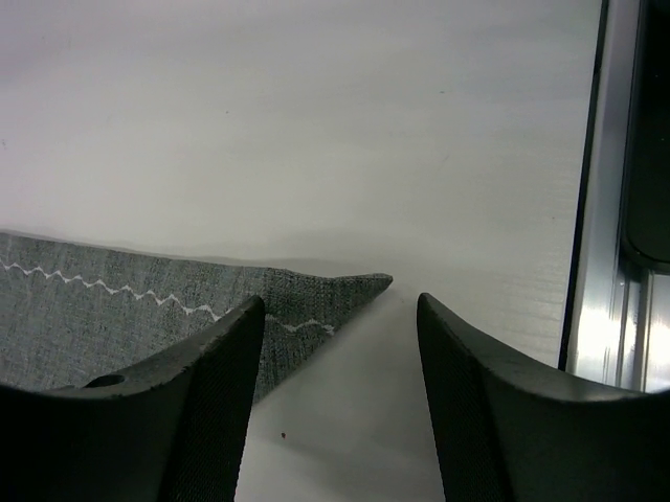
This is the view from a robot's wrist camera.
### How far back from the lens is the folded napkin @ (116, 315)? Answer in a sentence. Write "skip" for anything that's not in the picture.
The z-distance from the camera to the folded napkin @ (116, 315) is 21.4 cm.

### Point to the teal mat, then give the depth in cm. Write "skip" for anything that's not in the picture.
skip

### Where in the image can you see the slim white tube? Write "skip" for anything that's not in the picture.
skip

